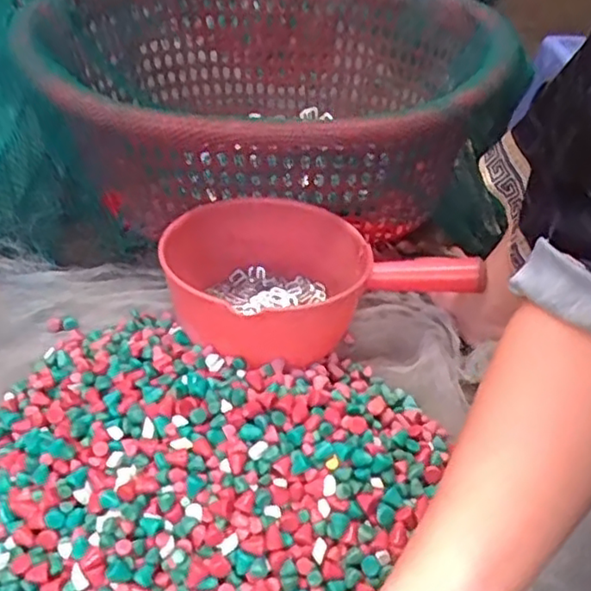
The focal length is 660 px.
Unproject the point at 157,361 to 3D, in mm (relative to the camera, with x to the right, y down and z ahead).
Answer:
(-121, 58, 584)

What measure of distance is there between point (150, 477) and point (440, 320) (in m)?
0.30

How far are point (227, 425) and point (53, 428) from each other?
0.15 m

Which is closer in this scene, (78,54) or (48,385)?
(48,385)

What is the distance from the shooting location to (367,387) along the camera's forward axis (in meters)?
0.61

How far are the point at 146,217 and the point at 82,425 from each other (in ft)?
0.91

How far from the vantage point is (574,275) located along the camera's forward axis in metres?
0.32

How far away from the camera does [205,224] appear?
26.15 inches

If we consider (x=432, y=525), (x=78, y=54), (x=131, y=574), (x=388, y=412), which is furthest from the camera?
(x=78, y=54)

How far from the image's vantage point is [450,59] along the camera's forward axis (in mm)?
810

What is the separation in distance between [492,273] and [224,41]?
1.772 ft

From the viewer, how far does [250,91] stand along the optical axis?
0.96 m

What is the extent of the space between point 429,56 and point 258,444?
22.33 inches

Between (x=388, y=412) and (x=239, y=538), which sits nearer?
(x=239, y=538)

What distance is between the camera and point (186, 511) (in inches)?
19.12

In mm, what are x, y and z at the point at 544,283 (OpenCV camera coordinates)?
(126, -6, 327)

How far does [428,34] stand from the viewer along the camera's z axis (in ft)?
2.69

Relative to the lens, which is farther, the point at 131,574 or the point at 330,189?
the point at 330,189

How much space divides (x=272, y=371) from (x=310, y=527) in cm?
14.5

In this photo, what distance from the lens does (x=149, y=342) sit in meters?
0.62

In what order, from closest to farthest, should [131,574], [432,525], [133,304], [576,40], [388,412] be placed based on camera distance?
[432,525] < [131,574] < [388,412] < [133,304] < [576,40]

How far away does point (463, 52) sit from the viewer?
78.0 centimetres

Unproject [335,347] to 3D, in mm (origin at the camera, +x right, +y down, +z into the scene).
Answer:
(39, 51, 636)
